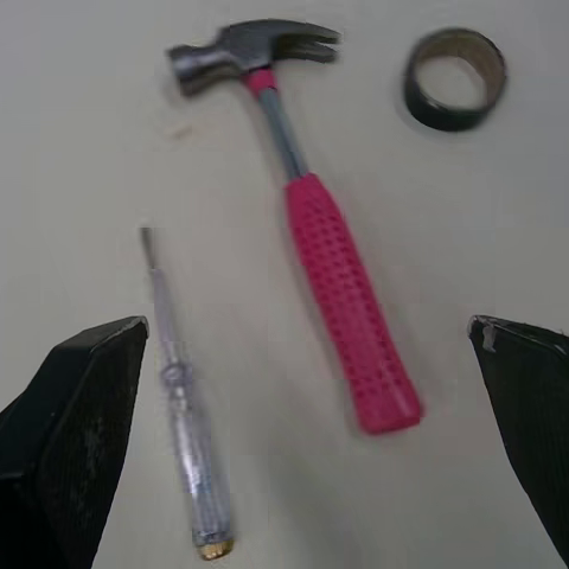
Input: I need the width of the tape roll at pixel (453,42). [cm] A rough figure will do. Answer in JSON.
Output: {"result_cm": 4}
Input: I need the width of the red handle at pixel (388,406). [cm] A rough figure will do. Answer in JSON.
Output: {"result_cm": 2}
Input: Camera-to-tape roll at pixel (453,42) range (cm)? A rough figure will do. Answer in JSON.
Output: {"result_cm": 20}
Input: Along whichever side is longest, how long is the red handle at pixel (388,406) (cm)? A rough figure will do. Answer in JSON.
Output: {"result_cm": 10}
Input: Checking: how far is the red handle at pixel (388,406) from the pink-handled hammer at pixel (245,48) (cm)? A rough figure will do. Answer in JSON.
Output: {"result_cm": 16}
